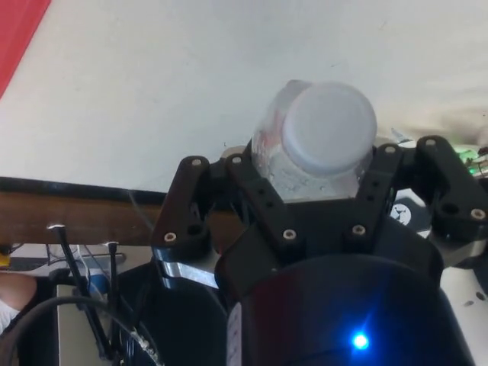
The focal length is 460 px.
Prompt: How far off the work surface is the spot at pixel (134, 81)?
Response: 0.0cm

